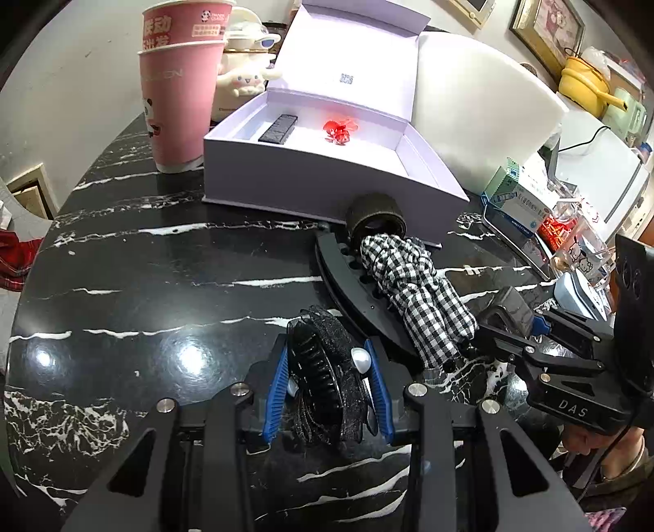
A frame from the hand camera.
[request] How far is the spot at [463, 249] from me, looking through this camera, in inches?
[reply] around 9.4 inches
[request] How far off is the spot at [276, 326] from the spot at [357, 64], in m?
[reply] around 0.396 metres
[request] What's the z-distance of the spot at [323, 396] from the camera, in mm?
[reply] around 99 millimetres
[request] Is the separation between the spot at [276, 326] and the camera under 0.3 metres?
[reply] yes
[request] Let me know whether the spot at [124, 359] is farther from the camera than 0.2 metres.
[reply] no
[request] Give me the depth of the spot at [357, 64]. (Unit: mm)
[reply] around 285 millimetres
